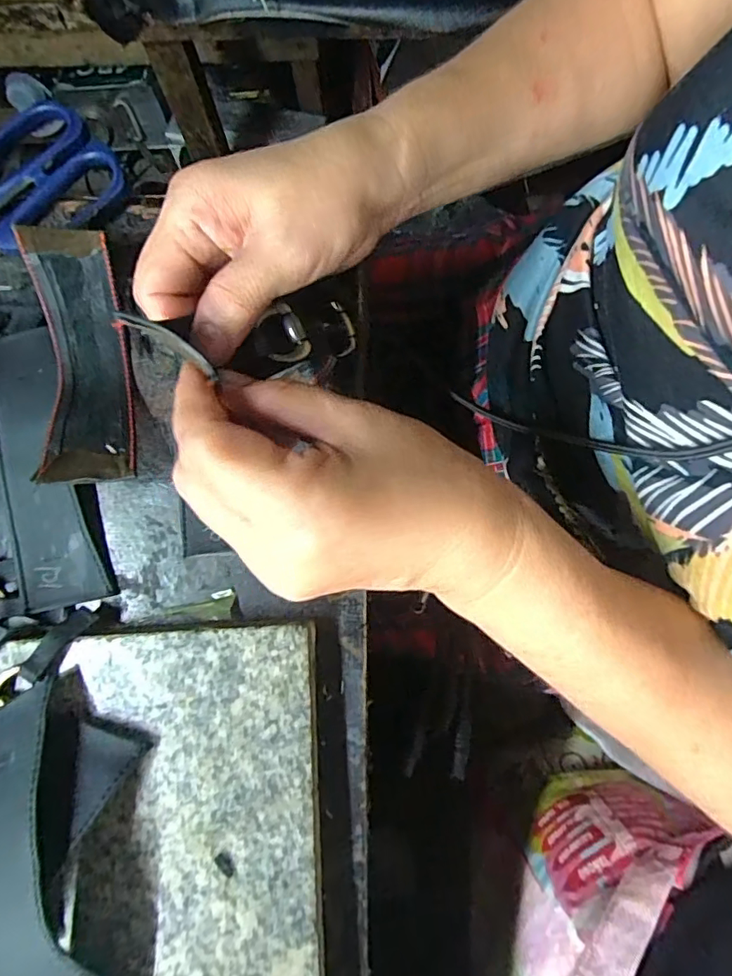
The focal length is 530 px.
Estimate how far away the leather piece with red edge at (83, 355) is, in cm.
26.0
